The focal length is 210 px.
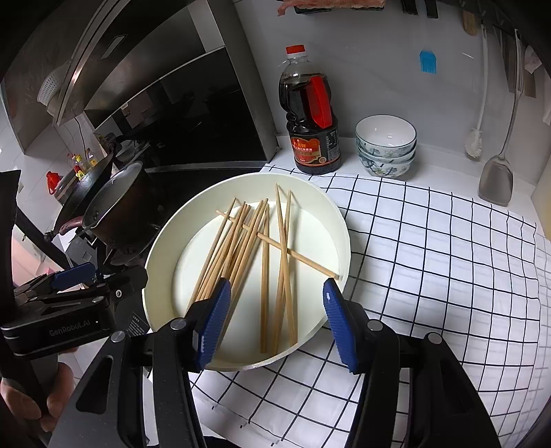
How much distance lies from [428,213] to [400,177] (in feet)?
0.349

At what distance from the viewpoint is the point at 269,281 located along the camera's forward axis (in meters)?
0.277

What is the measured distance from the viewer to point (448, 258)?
9.48 inches

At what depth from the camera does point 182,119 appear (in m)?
0.450

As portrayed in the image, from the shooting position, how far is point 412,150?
28.5 centimetres

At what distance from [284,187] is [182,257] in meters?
0.209

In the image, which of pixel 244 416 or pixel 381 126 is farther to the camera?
pixel 381 126

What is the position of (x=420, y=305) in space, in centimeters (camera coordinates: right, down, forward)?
(19.1, 9.2, 22.1)

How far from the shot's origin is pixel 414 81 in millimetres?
249

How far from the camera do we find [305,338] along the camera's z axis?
0.171 meters

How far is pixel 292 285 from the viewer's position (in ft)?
0.873

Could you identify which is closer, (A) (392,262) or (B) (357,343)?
(B) (357,343)

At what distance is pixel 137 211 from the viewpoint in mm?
340

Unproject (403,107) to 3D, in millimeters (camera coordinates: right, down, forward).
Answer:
(252, -254, 307)

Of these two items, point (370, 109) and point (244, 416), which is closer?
point (244, 416)

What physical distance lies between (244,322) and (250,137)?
37.7 cm

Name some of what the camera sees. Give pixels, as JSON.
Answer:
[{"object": "spatula", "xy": [496, 179]}]

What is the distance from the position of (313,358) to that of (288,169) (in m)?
0.366
